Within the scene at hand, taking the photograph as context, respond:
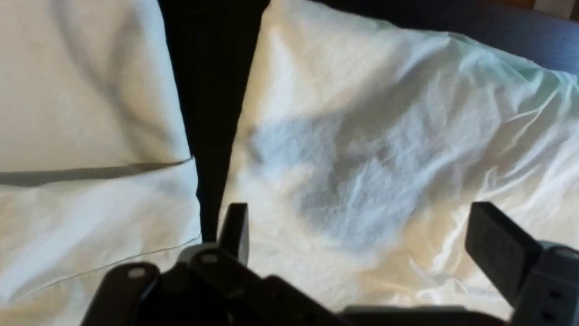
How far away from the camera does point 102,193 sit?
20.5 centimetres

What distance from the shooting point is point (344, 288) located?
286 mm

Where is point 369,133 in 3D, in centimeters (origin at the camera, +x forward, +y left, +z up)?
(24.6, -4.8, 1.8)

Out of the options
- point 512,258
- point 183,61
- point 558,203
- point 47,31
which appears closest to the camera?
point 512,258

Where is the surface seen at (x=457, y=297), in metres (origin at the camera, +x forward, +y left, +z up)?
(0.310, -0.127, -0.102)

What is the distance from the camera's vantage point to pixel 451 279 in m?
0.303

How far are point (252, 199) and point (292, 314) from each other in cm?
15.9

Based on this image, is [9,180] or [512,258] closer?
[512,258]

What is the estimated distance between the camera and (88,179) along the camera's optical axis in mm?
206

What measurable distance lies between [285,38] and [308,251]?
13.5 centimetres

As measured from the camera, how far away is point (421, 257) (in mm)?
291

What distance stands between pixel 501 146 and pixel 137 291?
0.244 metres

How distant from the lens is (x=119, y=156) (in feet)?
0.693

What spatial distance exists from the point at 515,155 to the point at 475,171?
2.7 centimetres

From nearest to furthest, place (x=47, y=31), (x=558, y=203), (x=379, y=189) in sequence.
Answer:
(x=47, y=31) < (x=379, y=189) < (x=558, y=203)

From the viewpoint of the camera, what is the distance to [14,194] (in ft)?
0.633

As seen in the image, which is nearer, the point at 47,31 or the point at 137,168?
the point at 47,31

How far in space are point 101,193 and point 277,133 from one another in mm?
97

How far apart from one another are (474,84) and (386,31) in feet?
0.212

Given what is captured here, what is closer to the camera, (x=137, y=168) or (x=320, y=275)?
(x=137, y=168)

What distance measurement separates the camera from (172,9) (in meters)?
0.202

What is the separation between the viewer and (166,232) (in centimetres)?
22.5

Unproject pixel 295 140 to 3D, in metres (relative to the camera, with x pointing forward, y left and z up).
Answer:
(0.236, -0.003, 0.013)
